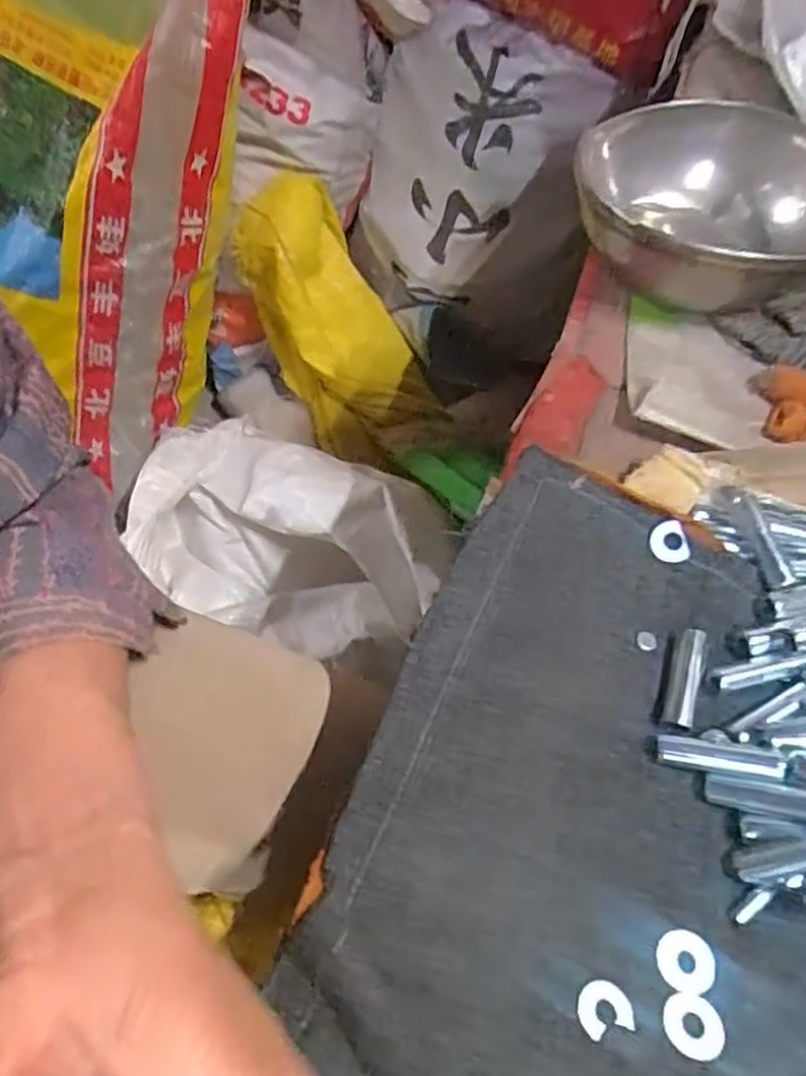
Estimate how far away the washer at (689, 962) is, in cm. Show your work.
Edge pixels: (686, 929), (686, 994)
True span ≈ 2.3 cm
Span in pixels = 994 − 929 = 65 px
Focal length ≈ 740 px
Depth = focal length × true span ÷ span in pixels = 740 × 2.3 ÷ 65 = 26.2 cm
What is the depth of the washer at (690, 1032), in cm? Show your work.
Edge pixels: (694, 994), (694, 1061)
True span ≈ 2.3 cm
Span in pixels = 1061 − 994 = 67 px
Depth = focal length × true span ÷ span in pixels = 740 × 2.3 ÷ 67 = 25.4 cm
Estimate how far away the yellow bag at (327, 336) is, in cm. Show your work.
Edge pixels: (256, 192), (396, 453)
True span ≈ 36.2 cm
Span in pixels = √((396 − 256)² + (453 − 192)²) = 296 px
Depth = focal length × true span ÷ span in pixels = 740 × 36.2 ÷ 296 = 90.5 cm
